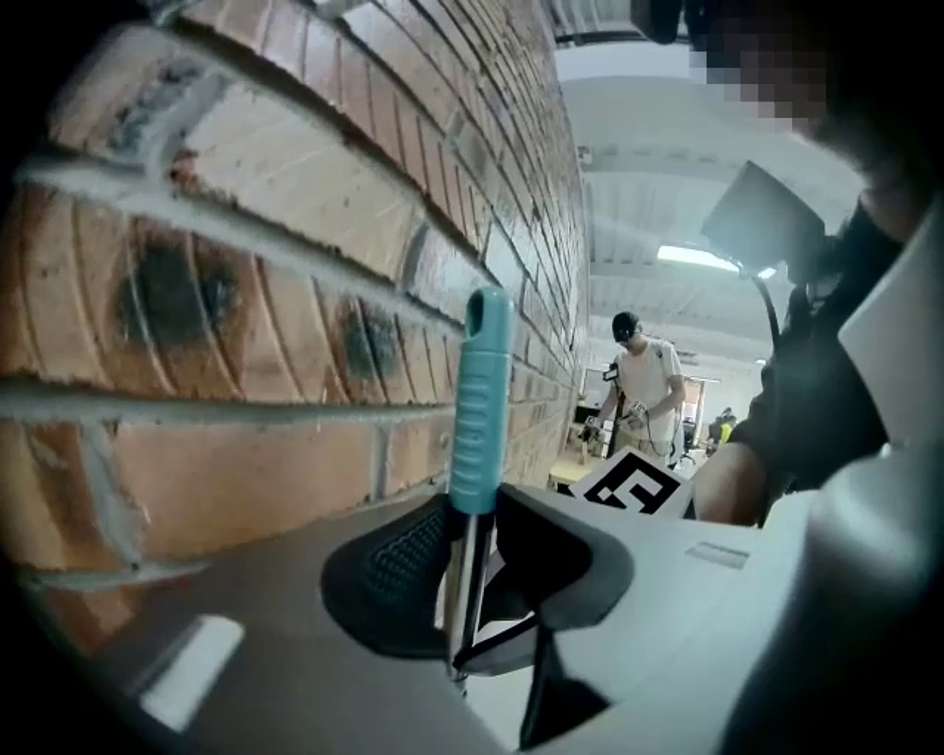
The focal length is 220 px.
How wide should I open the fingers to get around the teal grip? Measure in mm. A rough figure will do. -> Around 21 millimetres.
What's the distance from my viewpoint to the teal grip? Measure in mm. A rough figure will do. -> Around 92 millimetres.
